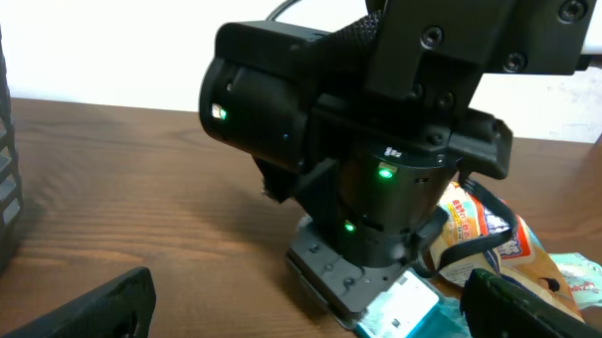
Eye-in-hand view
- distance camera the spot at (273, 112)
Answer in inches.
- Around 5.9 in.
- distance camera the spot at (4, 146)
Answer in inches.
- Around 9.0 in.
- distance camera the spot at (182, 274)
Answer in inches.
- Around 11.5 in.
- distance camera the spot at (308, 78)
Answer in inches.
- Around 5.6 in.
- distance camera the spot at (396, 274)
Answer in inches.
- Around 8.2 in.
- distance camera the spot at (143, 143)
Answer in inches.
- Around 18.5 in.
